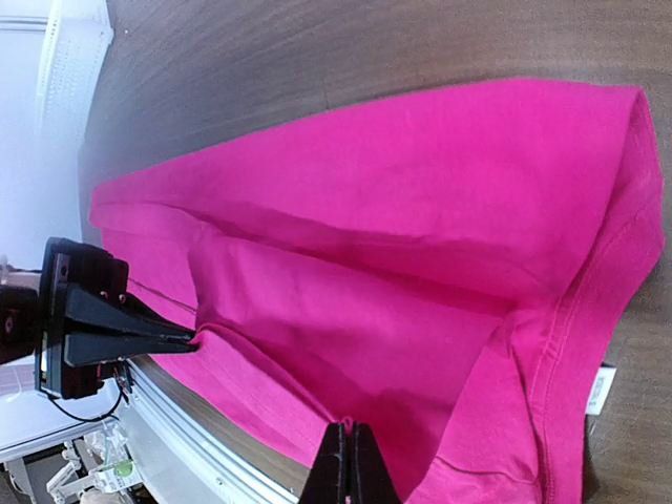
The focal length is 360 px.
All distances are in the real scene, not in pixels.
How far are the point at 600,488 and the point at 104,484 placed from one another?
1156 mm

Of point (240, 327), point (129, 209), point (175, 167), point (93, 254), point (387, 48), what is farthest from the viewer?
point (129, 209)

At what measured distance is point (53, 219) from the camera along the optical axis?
0.625 m

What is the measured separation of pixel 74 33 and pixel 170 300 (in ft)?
1.451

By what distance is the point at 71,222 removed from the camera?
0.660 meters

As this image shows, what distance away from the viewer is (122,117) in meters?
0.395

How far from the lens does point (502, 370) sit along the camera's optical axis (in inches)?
5.63

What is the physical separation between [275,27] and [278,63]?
0.028m

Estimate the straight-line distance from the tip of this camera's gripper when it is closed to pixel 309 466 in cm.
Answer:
18.1

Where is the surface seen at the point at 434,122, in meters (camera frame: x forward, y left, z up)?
(0.140, -0.039, 0.054)

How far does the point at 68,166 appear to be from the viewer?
2.104 feet

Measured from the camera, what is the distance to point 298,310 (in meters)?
0.163

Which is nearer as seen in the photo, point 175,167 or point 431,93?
point 431,93

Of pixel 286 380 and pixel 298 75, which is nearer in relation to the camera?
pixel 286 380

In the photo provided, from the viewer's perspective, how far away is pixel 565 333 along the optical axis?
0.119 meters

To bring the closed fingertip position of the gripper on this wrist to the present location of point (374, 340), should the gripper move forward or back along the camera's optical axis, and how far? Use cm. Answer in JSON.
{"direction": "forward", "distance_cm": 4.9}

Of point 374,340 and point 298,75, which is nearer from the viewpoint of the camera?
point 374,340

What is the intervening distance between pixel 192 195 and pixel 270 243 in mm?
108

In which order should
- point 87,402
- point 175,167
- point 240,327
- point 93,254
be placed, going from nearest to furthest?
point 240,327 → point 93,254 → point 175,167 → point 87,402

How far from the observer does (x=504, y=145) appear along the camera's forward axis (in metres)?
0.122

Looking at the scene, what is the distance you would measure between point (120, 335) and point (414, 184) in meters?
0.178

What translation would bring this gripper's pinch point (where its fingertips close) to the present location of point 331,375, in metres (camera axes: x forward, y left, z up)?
(0.052, 0.006, 0.002)

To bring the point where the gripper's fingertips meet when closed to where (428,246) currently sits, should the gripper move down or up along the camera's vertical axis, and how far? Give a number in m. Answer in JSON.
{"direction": "up", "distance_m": 0.056}

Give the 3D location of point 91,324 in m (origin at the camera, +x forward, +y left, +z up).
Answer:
(0.169, 0.145, -0.043)

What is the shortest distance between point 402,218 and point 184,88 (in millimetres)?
249

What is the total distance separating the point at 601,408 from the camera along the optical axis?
0.118 meters

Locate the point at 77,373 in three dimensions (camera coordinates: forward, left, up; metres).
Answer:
(0.167, 0.161, -0.075)
